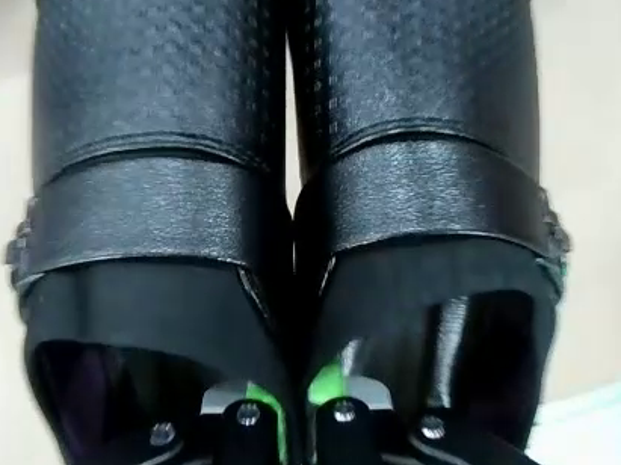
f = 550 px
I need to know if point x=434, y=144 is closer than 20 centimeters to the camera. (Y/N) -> Y
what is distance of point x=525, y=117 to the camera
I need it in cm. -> 12.9 centimeters
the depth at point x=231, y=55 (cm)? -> 12.1 centimeters
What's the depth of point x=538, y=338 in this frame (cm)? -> 11.9 centimeters
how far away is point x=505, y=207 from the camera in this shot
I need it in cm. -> 11.5 centimeters
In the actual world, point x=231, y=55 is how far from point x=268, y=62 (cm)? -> 1.1 centimeters
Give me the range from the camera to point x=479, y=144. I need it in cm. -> 12.0 centimeters
